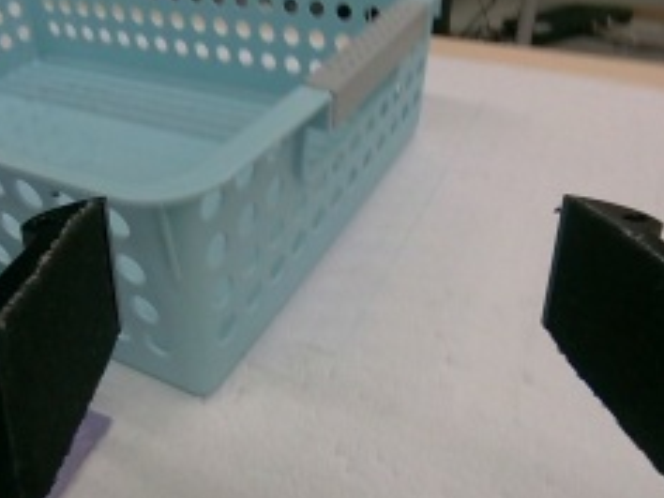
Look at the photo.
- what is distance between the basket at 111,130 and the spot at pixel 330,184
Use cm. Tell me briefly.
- It comes to 16.1cm.
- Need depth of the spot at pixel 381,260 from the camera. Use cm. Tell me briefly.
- Estimated at 24.2cm.
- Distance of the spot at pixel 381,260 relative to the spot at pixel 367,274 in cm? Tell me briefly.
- Straight line: 1.0cm.
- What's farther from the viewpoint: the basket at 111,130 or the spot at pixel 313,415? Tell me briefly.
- Probably the basket at 111,130.
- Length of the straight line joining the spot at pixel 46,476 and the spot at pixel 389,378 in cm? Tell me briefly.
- My estimate is 13.2cm.
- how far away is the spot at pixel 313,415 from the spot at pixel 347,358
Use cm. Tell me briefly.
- 2.5cm or so.
